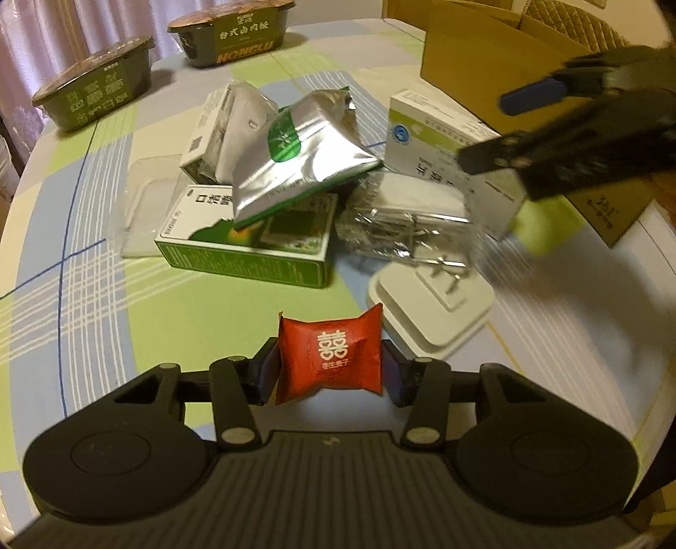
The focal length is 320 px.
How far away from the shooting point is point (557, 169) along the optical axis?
9.3 centimetres

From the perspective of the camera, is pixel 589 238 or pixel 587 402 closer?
pixel 587 402

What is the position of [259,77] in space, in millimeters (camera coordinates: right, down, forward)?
(-98, -259, 363)

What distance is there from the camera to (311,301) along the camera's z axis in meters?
0.194

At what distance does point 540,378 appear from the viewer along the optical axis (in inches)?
6.37

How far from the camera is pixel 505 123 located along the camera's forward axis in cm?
28.7

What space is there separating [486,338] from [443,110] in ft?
0.526

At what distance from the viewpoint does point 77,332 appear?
174 mm

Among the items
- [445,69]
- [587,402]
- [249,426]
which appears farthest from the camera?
[445,69]

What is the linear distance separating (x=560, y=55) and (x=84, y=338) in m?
0.454

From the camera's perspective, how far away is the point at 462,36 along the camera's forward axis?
0.267m

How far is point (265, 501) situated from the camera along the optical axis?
0.138ft

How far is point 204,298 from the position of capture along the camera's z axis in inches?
7.61

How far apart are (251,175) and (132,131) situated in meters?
0.273

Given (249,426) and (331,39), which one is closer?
(249,426)

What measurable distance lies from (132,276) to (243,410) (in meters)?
0.183

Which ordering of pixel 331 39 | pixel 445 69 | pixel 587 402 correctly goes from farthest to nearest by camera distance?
1. pixel 331 39
2. pixel 445 69
3. pixel 587 402

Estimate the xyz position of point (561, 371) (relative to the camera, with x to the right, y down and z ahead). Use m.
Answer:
(0.155, 0.069, 0.163)

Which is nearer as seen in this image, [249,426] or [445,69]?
[249,426]

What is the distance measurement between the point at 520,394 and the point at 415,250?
10.6cm

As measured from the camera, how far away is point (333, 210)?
0.194 meters

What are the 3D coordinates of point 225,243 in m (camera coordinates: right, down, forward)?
(-0.063, -0.015, 0.180)

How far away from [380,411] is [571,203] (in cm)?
27.9
